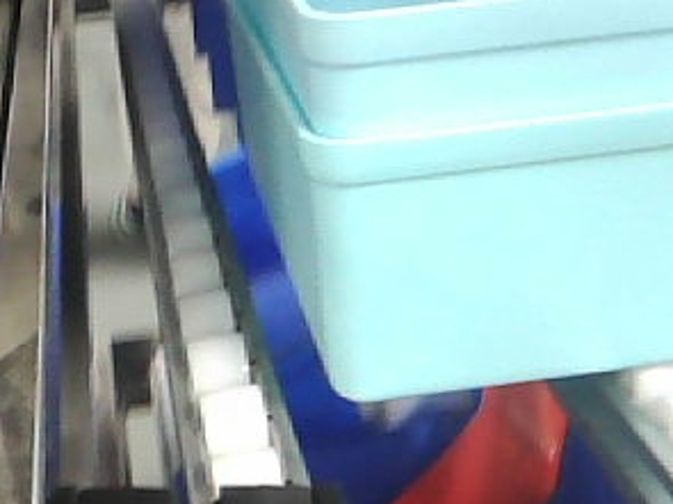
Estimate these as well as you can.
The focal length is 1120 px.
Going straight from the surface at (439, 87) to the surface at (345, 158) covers 3.3 centimeters.
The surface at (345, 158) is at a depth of 33.0 centimeters.
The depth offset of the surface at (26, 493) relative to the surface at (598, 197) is -6.4 centimeters.
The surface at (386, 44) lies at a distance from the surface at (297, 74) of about 3.4 centimeters.
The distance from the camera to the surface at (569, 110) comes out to 33.7 centimeters.
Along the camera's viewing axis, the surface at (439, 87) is 32.5 centimeters out.
